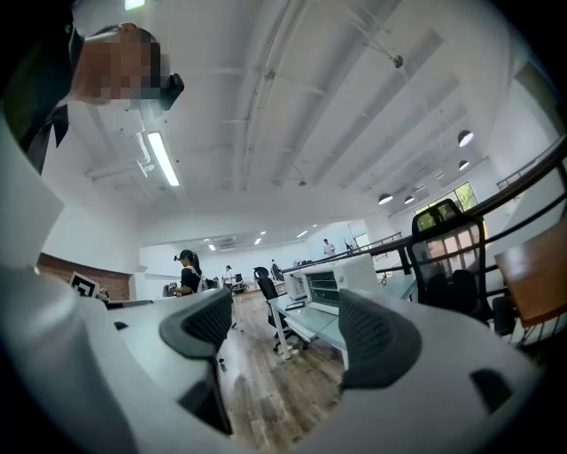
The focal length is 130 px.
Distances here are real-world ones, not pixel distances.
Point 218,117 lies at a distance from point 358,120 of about 3.07m.
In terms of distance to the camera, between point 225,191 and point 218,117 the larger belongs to point 225,191.
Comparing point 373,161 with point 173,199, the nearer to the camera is point 173,199.
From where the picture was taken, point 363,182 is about 4.91m away.
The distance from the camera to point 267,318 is 2.62m.
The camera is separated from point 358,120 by 2.47m.
